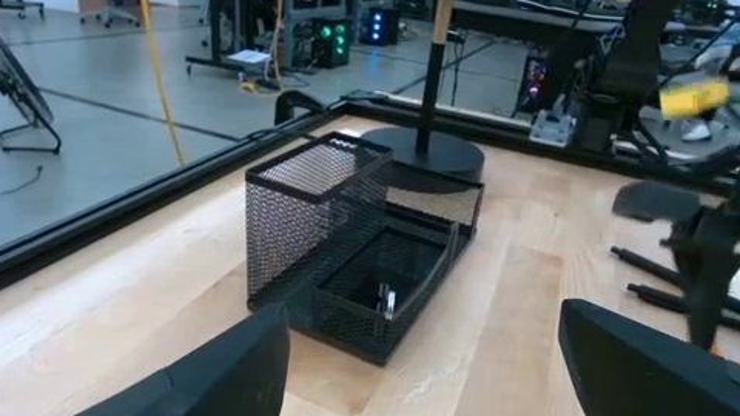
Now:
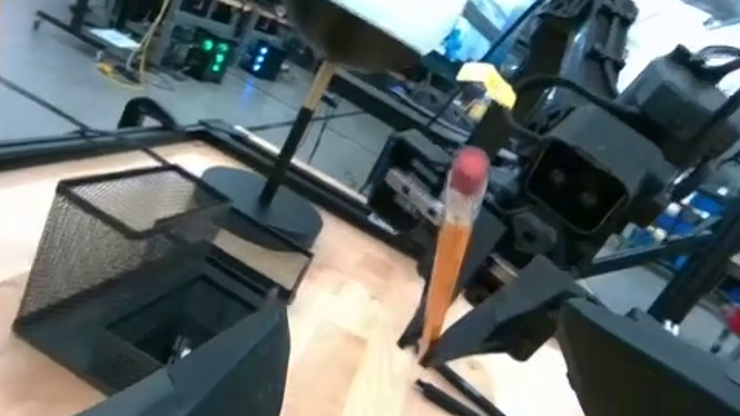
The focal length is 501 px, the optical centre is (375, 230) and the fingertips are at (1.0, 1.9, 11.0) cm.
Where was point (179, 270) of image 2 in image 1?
[365, 227]
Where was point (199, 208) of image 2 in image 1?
[366, 163]
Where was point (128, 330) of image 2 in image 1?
[338, 285]
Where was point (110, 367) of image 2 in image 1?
[330, 322]
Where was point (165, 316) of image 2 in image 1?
[366, 268]
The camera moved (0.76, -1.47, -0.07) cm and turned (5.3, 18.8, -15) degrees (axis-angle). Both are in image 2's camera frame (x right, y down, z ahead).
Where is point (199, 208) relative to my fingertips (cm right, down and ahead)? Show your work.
Match in image 1: (366, 163)
Lens distortion: small
Corrected for the turn = (366, 163) rotated by (-5.3, -18.8, 15) degrees = (210, 185)
Parallax in y = 185 - 208 = -23 px
Pixels from centre = 185 - 230 = -45 px
Depth = (focal length * move down - pixels from centre * move ahead) / parallax = (501 * (-1.47) - (-45) * (-0.07)) / (-23) = (-736.47 - 3.15) / (-23) = -739.62 / (-23) = 32.2 cm
Right of the camera = (x - centre x) * depth / focal length = (199 - 375) * 32.2 / 501 = -11.3 cm
Down from the camera = (y - centre y) * depth / focal length = (208 - 230) * 32.2 / 501 = -1.4 cm
From the fingertips = (right, down, depth) - fingertips = (-11.3, -1.4, 32.2) - (1.0, 1.9, 11.0) = (-12.3, -3.3, 21.2) cm
Between the fingers? no
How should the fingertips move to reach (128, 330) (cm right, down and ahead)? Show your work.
Match in image 1: (338, 285)
Lens distortion: small
Corrected for the turn = (338, 285) rotated by (-5.3, -18.8, 15) degrees = (141, 304)
Parallax in y = 304 - 330 = -26 px
Pixels from centre = 304 - 230 = 74 px
Depth = (focal length * move down - pixels from centre * move ahead) / parallax = (501 * (-1.47) - 74 * (-0.07)) / (-26) = (-736.47 - (-5.18)) / (-26) = -731.29 / (-26) = 28.1 cm
Right of the camera ≈ -14.0 cm
Down from the camera ≈ 5.7 cm
From the fingertips = (right, down, depth) - fingertips = (-14.0, 5.7, 28.1) - (1.0, 1.9, 11.0) = (-15.0, 3.8, 17.1) cm
Between the fingers? no
